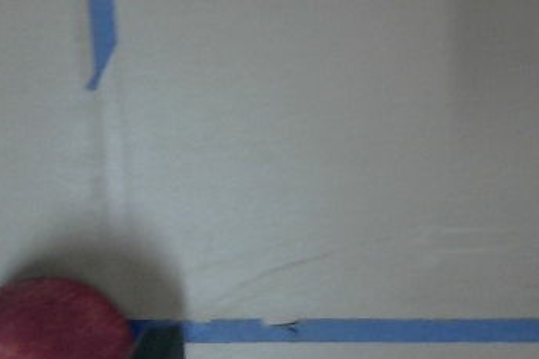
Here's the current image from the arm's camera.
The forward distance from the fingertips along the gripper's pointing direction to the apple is 87 millimetres.
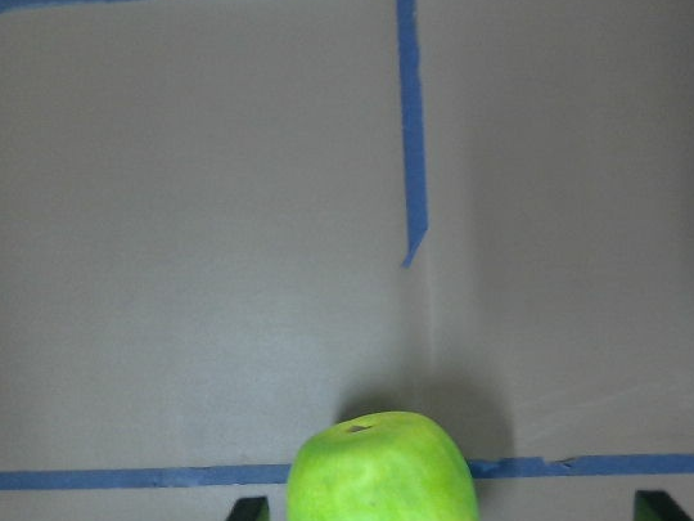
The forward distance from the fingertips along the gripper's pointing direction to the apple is 73 millimetres.
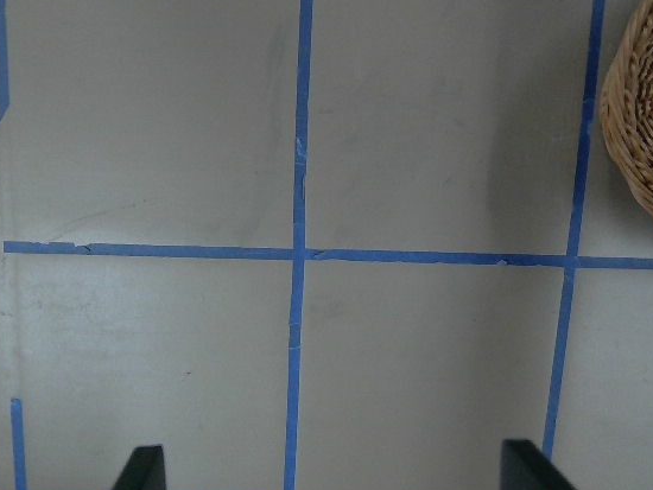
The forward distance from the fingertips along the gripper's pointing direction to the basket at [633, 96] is 238 millimetres.
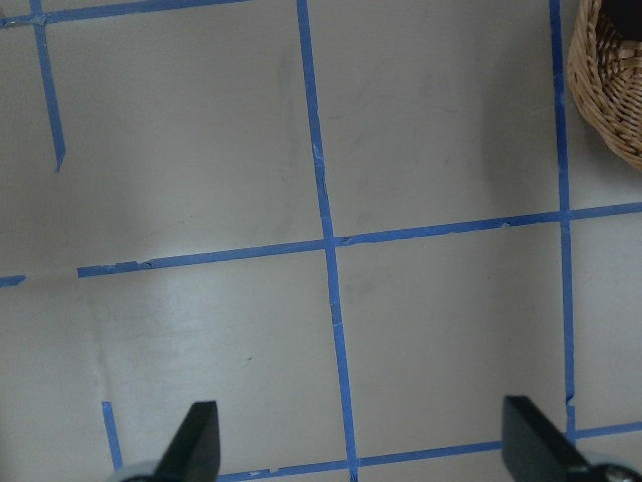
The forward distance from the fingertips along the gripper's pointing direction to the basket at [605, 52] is 292 millimetres.
